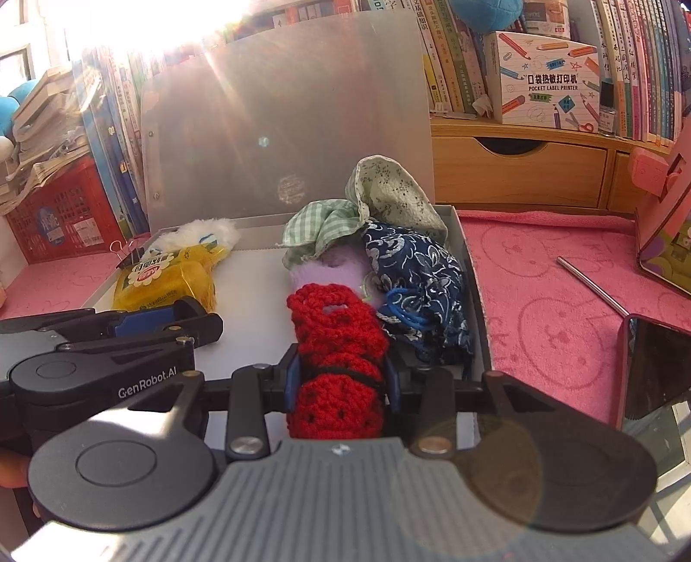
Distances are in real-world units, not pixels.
Q: Measure the straight-line distance from the spot at (159,91) to the spot at (148,323).
A: Approximately 27.7 centimetres
Q: How far does the camera sit from the spot at (236,250)?
A: Approximately 30.2 centimetres
Q: Answer this for the image: the spot at (159,91) closer to the camera than the spot at (148,323)?
A: No
Q: Compute the depth of the spot at (404,111) in camera coordinates.
A: Approximately 24.6 centimetres
Q: Depth estimate for the spot at (83,129), please.
A: Approximately 28.6 centimetres
Q: Depth estimate for the spot at (472,139), please.
A: Approximately 26.9 centimetres
Q: I want to know how far the spot at (548,111) is from the camera.
A: Approximately 23.8 centimetres
